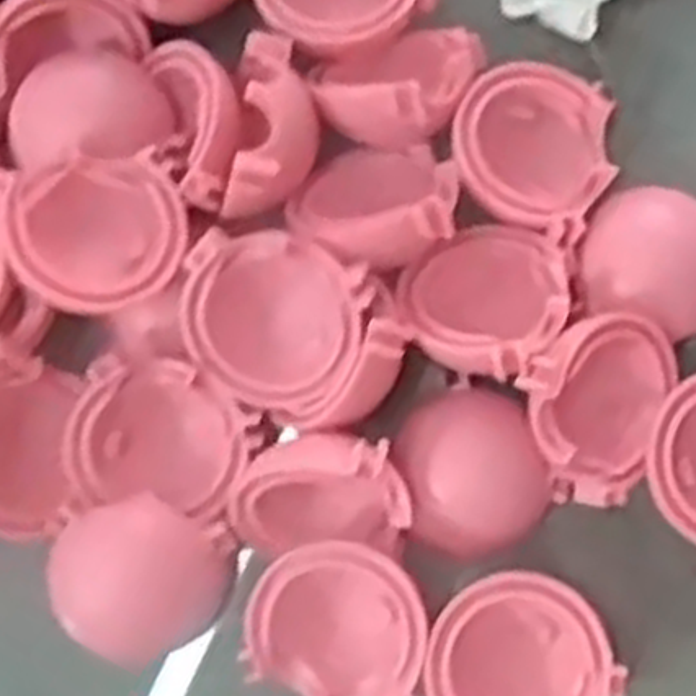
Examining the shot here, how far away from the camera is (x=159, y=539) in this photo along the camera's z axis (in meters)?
0.217

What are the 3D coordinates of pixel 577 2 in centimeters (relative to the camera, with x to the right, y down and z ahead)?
(4.1, -6.2, 22.2)

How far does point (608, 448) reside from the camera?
0.721 feet

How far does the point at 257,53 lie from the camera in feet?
0.720

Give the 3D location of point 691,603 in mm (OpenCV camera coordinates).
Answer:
(60, 44, 220)

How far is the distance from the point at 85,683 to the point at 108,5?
11.9 centimetres

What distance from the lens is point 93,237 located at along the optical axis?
21.7 centimetres

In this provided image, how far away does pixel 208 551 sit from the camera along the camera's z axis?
0.217 m

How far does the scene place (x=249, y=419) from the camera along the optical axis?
0.219 m

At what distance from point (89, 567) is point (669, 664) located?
9.9 cm

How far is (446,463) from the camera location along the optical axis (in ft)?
0.712

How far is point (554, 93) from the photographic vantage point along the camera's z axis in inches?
8.77

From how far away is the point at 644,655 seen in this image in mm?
220

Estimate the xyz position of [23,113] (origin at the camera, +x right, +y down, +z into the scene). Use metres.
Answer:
(-0.057, -0.042, 0.228)

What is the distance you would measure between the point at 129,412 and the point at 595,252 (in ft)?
0.283

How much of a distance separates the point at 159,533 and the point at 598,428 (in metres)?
0.077

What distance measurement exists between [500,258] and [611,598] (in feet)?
0.204

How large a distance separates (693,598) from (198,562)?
0.085 m
